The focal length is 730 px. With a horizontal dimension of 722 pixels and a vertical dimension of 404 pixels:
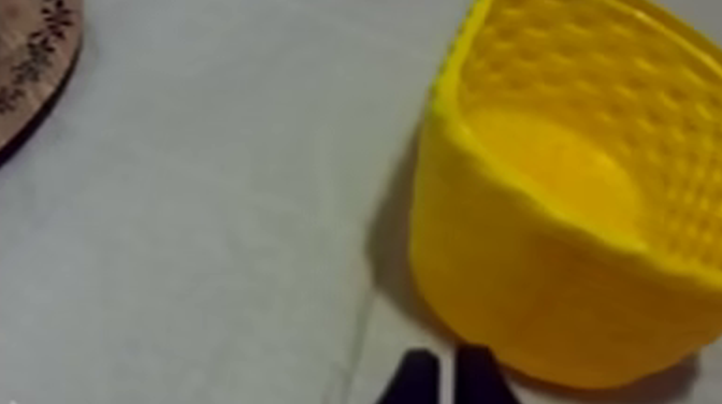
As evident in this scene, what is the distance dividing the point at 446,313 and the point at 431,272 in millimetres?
22

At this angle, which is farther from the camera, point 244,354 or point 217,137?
point 217,137

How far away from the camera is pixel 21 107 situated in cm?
32.9

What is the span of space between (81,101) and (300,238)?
0.139m

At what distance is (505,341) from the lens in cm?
29.5

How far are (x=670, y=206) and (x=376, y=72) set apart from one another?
0.196 m

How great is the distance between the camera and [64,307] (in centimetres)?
28.1

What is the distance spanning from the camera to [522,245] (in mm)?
252

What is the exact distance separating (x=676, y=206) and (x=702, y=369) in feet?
0.334

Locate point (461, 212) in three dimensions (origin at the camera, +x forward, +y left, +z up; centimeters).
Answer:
(26.3, -3.6, -0.4)

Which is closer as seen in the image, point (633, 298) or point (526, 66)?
point (633, 298)

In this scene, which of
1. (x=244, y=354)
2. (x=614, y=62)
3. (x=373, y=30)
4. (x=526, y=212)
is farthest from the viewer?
(x=373, y=30)

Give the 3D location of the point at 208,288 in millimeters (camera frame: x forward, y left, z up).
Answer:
(307, 66, -37)

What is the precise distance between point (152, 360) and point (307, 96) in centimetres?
18.6

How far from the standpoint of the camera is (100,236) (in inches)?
12.15

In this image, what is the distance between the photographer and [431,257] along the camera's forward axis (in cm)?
29.5

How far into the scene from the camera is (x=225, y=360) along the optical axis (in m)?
0.285

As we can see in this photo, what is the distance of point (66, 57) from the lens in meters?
0.360

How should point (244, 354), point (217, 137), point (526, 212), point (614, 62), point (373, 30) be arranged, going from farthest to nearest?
point (373, 30) > point (614, 62) > point (217, 137) > point (244, 354) > point (526, 212)

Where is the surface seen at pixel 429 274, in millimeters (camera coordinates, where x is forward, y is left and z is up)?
(304, -29, -30)

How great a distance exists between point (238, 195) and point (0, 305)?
12.6cm

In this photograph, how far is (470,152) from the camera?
0.802 feet
